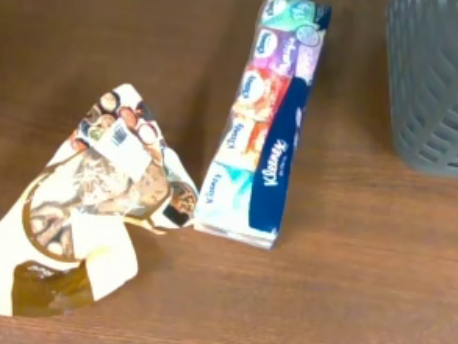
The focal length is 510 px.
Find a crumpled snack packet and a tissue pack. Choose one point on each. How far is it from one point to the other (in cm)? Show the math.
Crumpled snack packet: pixel (86, 200), depth ≈ 43.9 cm
Tissue pack: pixel (264, 122), depth ≈ 46.9 cm
Difference in the image plane ≈ 17.0 cm
Depth difference = 46.9 − 43.9 = 3.0 cm
Straight-line distance = √(difference in the image plane² + depth difference²) = √(17.0² + 3.0²) = 17.3 cm
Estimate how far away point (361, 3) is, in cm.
61.6
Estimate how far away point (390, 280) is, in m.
0.459
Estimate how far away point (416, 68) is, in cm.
41.6
